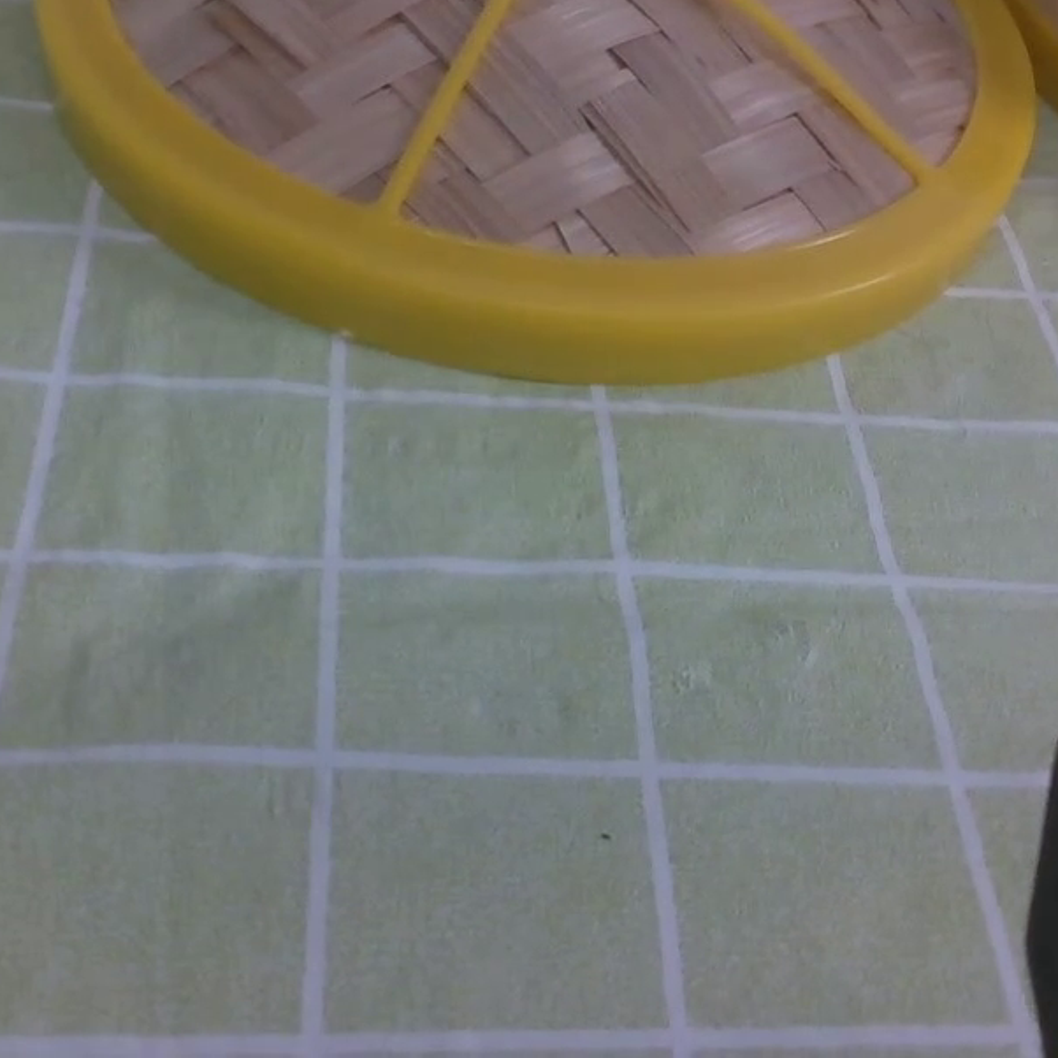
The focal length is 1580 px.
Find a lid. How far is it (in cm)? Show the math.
Pixel: (568, 27)
Edges: (120, 25), (962, 25)
Size in pixels = 962 - 120 = 842 px
True size ≈ 18.4 cm
Distance = focal length × true size / size in pixels = 1580 × 18.4 / 842 = 34.5 cm
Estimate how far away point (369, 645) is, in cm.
24.0
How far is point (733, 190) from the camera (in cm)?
30.1
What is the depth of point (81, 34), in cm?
30.4
